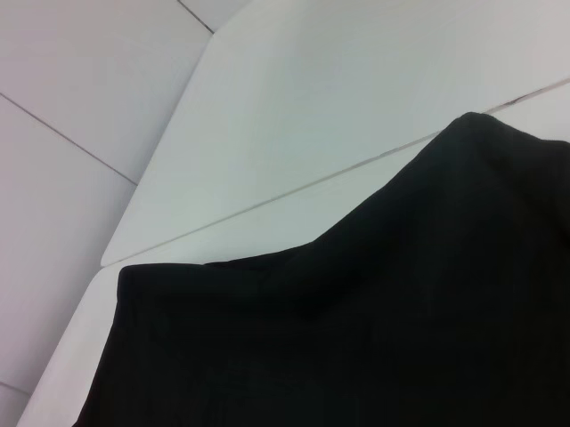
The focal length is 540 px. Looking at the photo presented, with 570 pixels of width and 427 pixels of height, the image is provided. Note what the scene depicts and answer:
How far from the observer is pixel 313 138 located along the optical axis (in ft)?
1.882

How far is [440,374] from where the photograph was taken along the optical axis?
294 millimetres

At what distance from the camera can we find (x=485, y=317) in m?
0.290

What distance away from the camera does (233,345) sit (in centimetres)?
44.7

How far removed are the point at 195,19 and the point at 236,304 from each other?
0.830 metres

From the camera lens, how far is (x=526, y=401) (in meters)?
0.253

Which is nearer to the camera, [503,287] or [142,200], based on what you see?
[503,287]

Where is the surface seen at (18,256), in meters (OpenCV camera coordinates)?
(-0.427, 0.065, 0.855)

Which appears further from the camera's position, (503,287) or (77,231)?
(77,231)

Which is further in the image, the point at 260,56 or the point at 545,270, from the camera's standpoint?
the point at 260,56

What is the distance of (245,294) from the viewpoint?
451 mm

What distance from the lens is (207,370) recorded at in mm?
457

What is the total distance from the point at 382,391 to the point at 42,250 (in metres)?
0.726

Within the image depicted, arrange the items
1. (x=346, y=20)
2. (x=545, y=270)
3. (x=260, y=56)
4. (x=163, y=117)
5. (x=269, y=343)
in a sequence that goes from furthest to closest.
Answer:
(x=163, y=117), (x=260, y=56), (x=346, y=20), (x=269, y=343), (x=545, y=270)

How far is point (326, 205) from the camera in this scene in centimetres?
48.4

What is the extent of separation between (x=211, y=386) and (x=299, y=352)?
101mm

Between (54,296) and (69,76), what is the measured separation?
0.377 metres

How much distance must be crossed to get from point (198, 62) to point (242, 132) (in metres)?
0.452

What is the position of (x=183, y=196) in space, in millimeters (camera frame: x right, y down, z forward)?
(-151, -28, 768)

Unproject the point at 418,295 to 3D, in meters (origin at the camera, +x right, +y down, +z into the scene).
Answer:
(0.077, 0.049, 0.327)

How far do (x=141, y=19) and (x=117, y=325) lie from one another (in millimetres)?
677

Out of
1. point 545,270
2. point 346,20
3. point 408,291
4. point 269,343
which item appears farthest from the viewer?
point 346,20

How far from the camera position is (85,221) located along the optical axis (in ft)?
3.056
